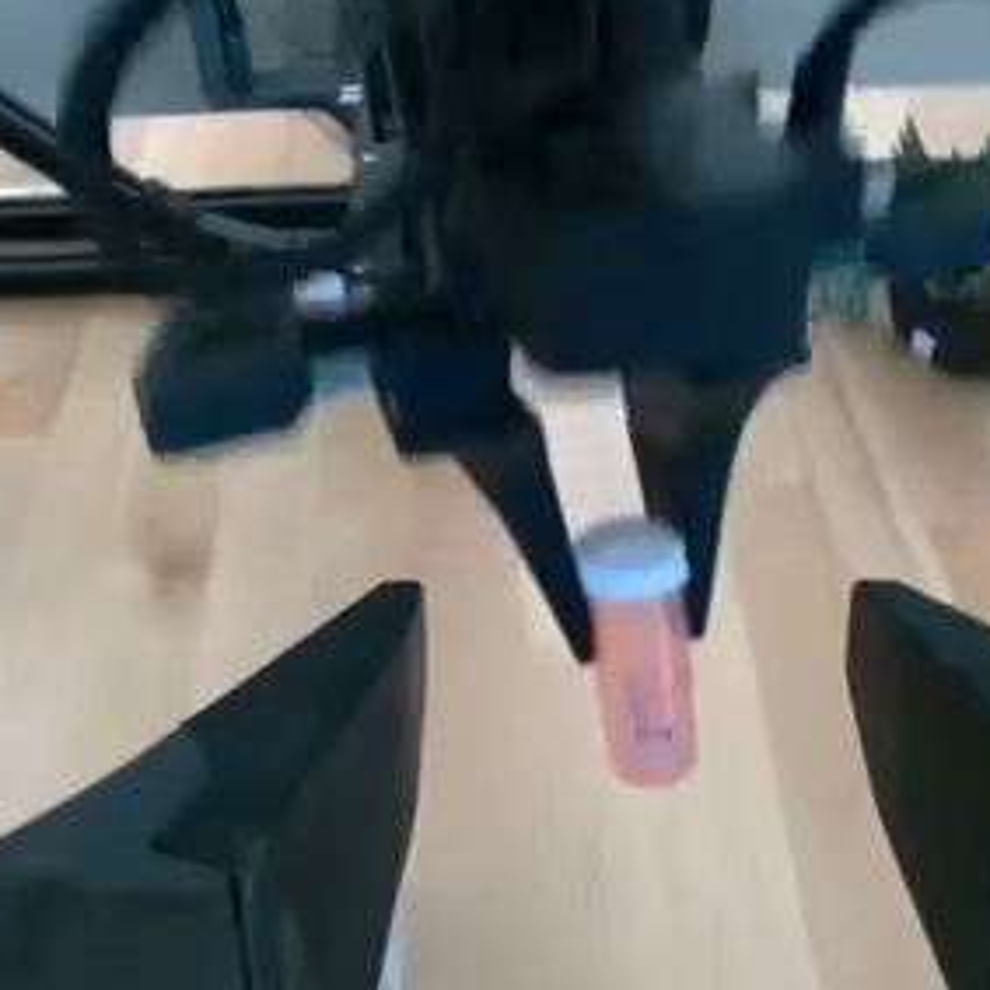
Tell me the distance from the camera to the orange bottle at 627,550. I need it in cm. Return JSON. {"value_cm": 25.8}
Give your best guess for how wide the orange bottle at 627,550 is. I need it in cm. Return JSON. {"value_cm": 2.2}
